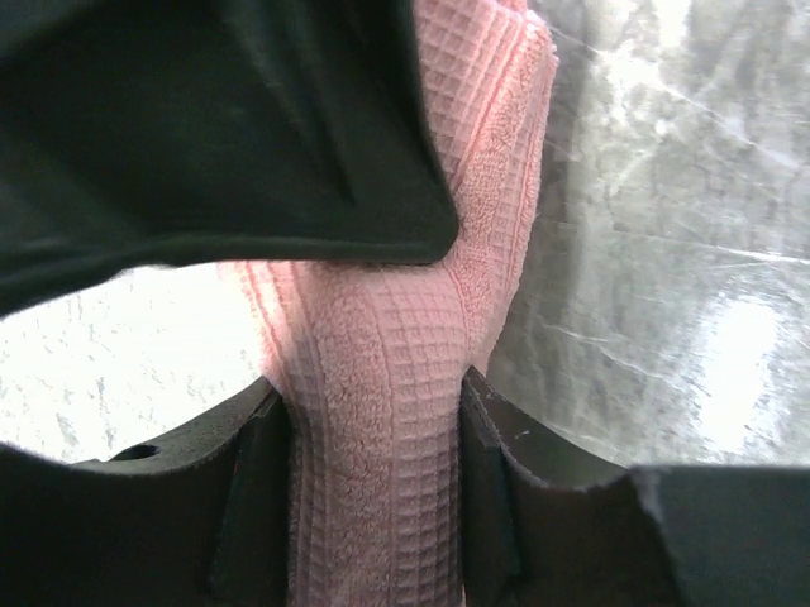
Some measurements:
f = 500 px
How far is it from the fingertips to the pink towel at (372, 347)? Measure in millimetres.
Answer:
48mm
